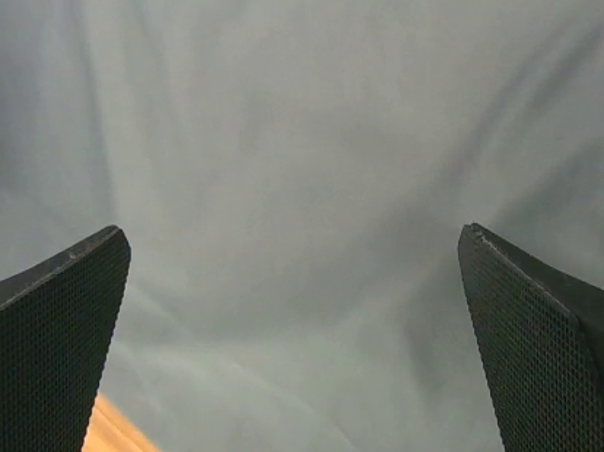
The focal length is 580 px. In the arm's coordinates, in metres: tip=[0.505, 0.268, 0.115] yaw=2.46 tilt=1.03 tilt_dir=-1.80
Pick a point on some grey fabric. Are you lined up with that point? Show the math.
Grey fabric: pixel (298, 43)
Where the gripper would land if lowered straight down: (434, 214)
Error right in the picture ≈ -0.062 m
Error up in the picture ≈ 0.073 m
Picture right, in the arm's axes = (cos(yaw), sin(yaw)) = (cos(2.46), sin(2.46)) = (-0.777, 0.630)
Picture up, in the arm's axes = (-sin(yaw), cos(yaw)) = (-0.630, -0.777)
Move = error right × picture right + error up × picture up = -0.062 × (-0.777, 0.630) + 0.073 × (-0.630, -0.777) = (0.002, -0.096) m
Target = tip + move = (0.505, 0.268) + (0.002, -0.096) = (0.507, 0.172) m
Length of the move = √(0.002² + (-0.096)²) = 0.096 m
Lined up (within 0.02 m)? 0.096 ≥ 0.02, so no
